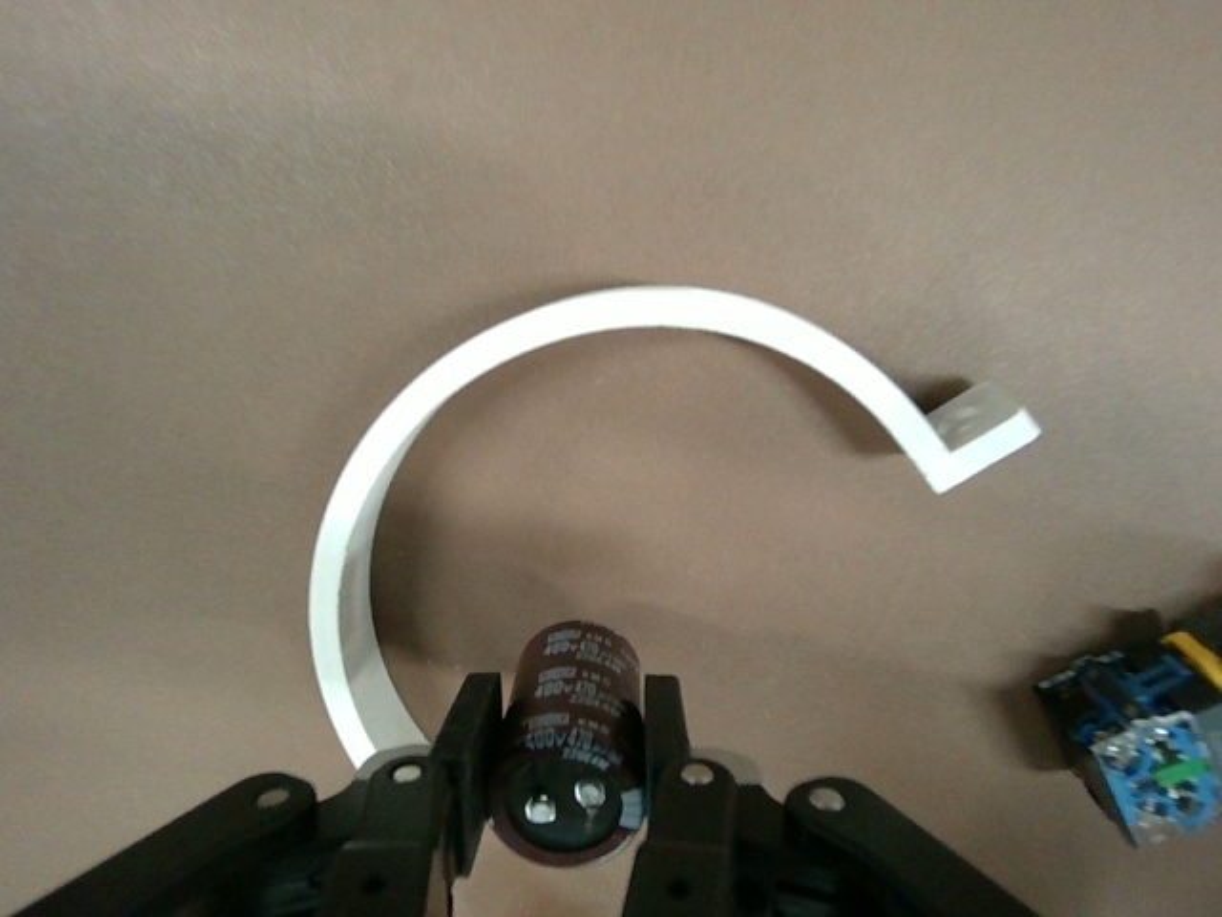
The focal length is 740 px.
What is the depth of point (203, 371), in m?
0.177
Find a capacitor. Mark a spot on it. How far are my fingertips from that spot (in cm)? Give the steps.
Where the fingertips would meet: at (570, 746), depth ≈ 16.4 cm
Capacitor: at (566, 791), depth ≈ 13.0 cm
Ahead = object depth − fingertip depth = 13.0 − 16.4 = -3.4 cm
Right of the fingertips ≈ 0.1 cm
Down from the fingertips ≈ -0.5 cm
Total distance = √(ahead² + right² + down²) = √((-3.4)² + 0.1² + (-0.5)²) = 3.4 cm
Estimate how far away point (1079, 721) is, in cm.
18.6
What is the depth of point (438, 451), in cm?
18.1
